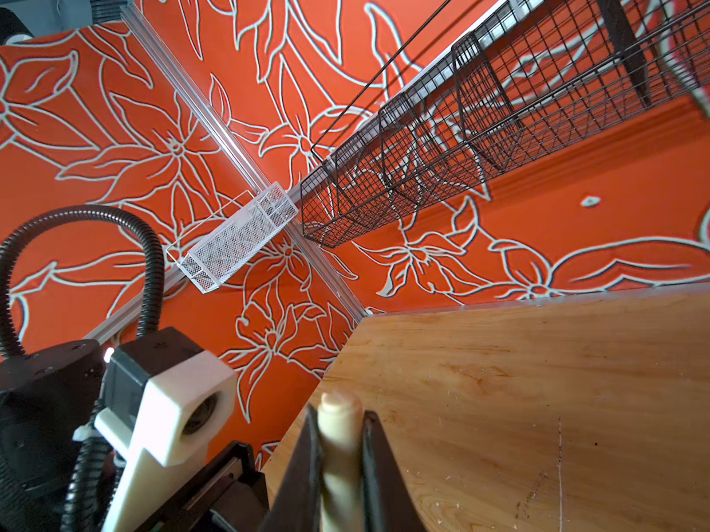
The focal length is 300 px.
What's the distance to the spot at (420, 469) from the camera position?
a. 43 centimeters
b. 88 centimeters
a.
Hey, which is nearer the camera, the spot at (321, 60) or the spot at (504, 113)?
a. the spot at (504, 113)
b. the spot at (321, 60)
a.
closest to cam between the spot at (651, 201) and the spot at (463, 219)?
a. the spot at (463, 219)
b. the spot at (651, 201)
b.
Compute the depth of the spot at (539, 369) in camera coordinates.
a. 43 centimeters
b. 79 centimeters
a.
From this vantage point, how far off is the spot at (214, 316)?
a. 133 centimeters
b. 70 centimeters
b.
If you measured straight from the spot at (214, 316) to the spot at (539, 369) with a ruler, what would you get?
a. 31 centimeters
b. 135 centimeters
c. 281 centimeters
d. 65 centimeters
d.
